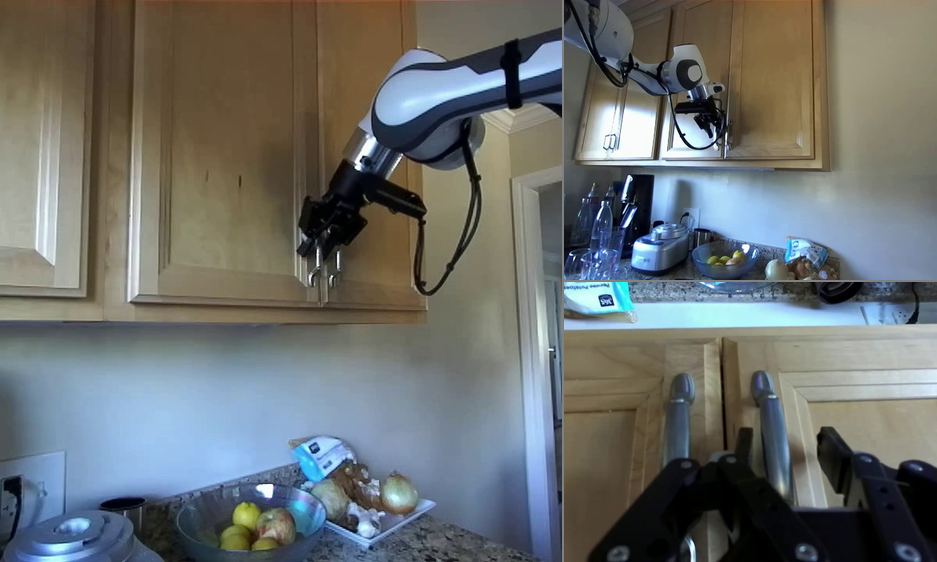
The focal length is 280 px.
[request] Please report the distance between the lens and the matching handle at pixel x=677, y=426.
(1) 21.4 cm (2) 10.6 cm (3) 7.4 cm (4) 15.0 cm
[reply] 4
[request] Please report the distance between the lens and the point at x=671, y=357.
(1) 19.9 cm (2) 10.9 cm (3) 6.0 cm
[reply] 1
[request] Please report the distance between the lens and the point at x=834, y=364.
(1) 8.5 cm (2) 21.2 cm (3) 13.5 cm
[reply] 2
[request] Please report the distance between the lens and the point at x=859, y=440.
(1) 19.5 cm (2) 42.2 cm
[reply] 1
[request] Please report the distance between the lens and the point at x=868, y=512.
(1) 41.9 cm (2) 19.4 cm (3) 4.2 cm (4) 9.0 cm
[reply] 4
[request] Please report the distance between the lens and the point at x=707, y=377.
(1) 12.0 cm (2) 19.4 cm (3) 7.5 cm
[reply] 2
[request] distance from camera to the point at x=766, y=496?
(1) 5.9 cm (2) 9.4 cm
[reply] 2
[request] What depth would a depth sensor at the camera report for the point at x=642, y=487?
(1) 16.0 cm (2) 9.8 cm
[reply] 1
